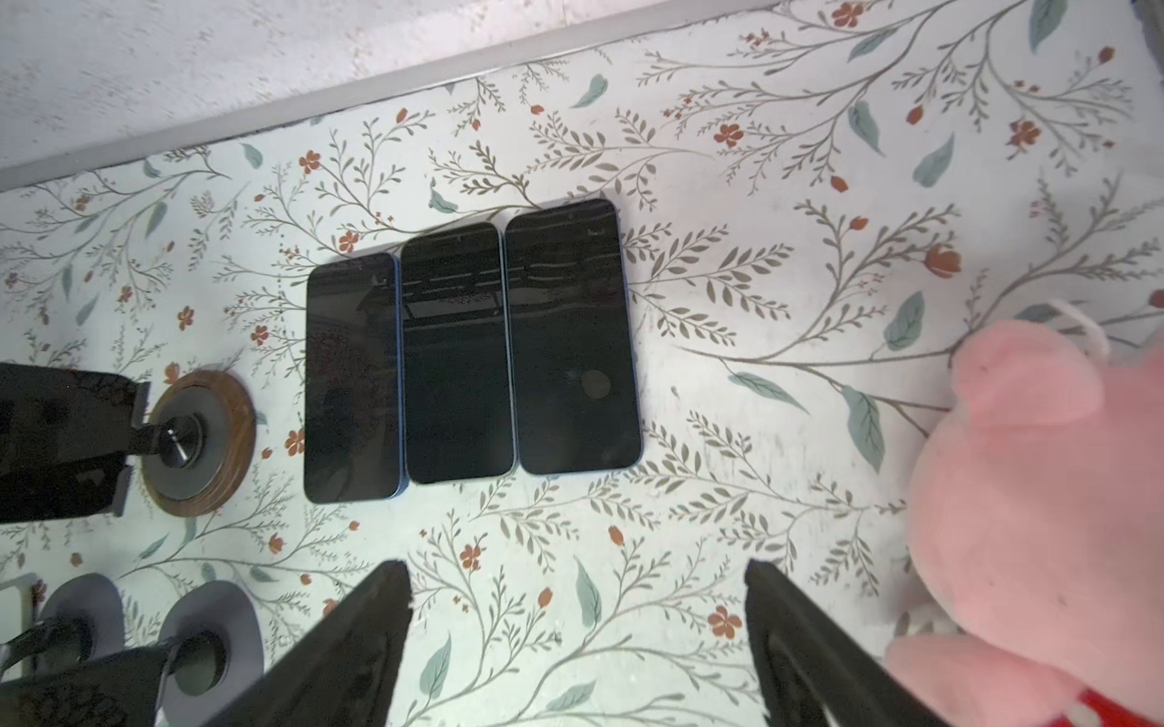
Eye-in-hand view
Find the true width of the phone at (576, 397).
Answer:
69 millimetres
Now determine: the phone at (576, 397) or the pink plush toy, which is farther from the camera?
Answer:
the phone
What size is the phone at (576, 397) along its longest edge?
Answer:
145 millimetres
